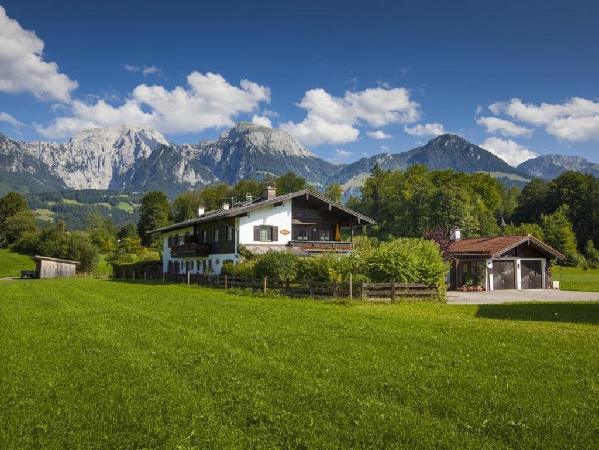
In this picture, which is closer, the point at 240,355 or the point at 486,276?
the point at 240,355

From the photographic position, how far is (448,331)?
12250mm

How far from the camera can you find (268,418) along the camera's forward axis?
19.2 feet

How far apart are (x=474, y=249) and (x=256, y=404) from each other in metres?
33.7

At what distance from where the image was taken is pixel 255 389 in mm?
6949

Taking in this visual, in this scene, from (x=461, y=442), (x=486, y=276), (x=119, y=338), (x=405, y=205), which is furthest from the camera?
(x=405, y=205)

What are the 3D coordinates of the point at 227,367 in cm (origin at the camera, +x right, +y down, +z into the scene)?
(-129, 256, 824)

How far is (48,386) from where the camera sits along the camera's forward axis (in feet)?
23.6

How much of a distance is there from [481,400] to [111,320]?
11425mm

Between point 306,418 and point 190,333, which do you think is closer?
point 306,418

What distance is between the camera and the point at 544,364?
8.61 metres

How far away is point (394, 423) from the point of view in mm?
5676

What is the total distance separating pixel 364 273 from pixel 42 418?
19.5m

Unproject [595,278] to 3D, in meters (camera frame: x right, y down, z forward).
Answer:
(32.19, 5.82, 49.84)

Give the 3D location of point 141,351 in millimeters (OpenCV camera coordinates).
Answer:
(-3325, 2649, 9641)

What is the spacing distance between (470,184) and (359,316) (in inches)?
2724

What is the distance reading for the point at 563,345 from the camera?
1042cm

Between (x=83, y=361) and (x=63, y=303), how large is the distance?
42.1 feet

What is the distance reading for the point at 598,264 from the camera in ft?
221

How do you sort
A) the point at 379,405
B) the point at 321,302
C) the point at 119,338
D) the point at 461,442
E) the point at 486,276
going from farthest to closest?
the point at 486,276
the point at 321,302
the point at 119,338
the point at 379,405
the point at 461,442

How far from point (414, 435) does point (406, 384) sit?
1.87 m

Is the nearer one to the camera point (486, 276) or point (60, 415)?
point (60, 415)

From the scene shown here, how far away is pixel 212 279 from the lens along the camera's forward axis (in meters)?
32.8
